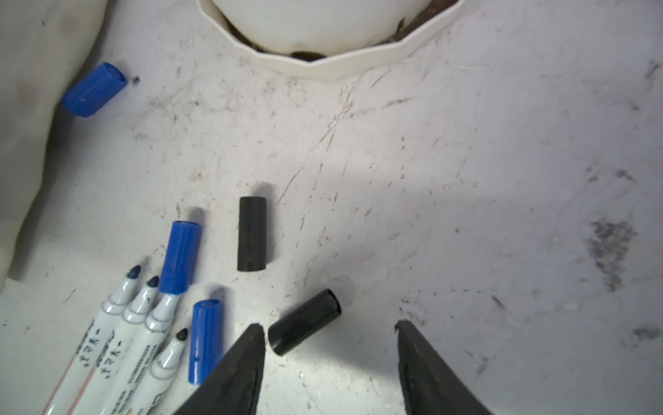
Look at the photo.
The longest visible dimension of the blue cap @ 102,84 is 36 millimetres.
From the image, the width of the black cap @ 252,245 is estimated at 13 millimetres.
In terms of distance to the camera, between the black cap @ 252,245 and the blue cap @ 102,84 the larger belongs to the blue cap.
